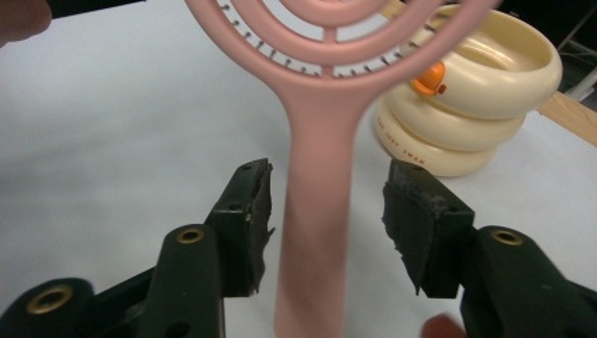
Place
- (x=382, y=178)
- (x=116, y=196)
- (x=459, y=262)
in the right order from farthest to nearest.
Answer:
(x=382, y=178) > (x=116, y=196) > (x=459, y=262)

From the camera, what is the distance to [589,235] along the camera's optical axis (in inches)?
8.92

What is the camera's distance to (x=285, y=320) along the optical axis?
117 millimetres

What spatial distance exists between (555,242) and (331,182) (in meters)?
0.23

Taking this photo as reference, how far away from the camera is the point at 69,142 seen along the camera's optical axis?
0.789 ft

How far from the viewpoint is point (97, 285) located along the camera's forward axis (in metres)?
0.18

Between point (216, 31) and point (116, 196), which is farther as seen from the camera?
point (116, 196)

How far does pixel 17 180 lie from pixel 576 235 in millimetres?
408

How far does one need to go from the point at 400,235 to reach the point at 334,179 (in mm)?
26

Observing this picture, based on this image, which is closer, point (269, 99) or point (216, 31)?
point (216, 31)

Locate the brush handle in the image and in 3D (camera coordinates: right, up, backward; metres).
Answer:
[317,233], at (0.006, -0.020, -0.094)

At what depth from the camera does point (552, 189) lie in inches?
9.84

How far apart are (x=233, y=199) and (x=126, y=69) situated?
0.946ft

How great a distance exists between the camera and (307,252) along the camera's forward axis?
97 mm

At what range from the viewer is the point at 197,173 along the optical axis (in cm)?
23.2

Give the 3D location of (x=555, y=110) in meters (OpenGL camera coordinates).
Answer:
(0.290, 0.066, -0.342)

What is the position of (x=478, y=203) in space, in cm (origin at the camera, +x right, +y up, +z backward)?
(13.9, -2.7, -23.6)

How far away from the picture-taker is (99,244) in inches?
7.65
